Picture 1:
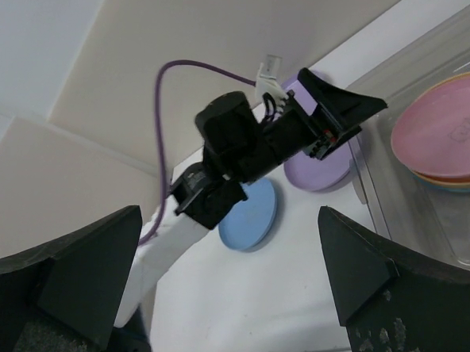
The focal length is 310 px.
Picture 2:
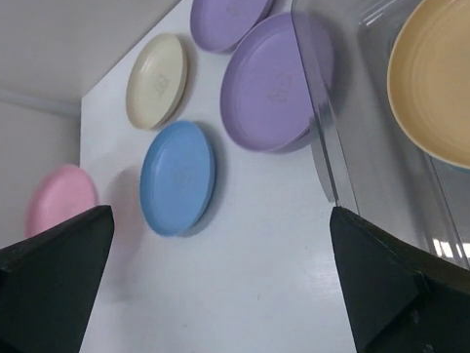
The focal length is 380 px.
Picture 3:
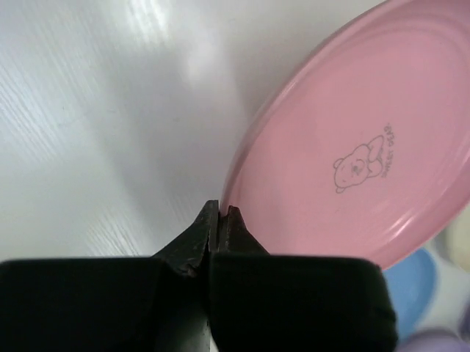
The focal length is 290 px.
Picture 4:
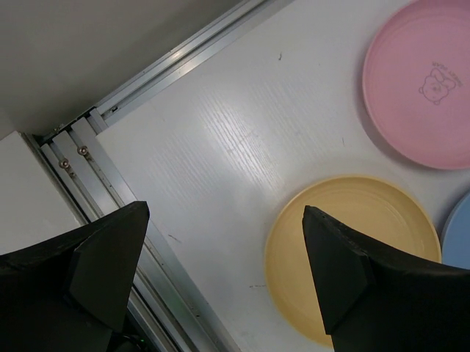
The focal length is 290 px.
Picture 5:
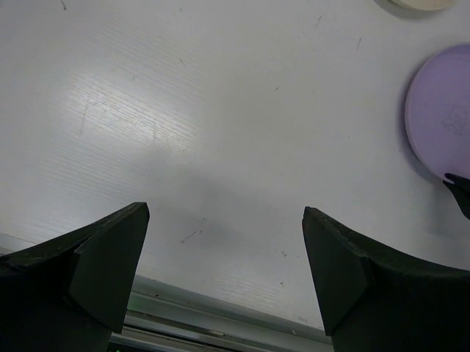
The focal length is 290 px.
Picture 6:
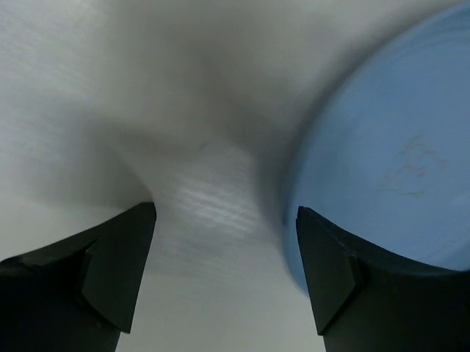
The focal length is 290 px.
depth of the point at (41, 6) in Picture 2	0.749 meters
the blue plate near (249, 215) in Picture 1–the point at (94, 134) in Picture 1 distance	0.672 meters
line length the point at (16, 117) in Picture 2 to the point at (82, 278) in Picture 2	1.027 meters
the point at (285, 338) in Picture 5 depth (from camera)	0.398 meters
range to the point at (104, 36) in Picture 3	0.207 meters
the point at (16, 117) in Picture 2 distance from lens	0.986 meters
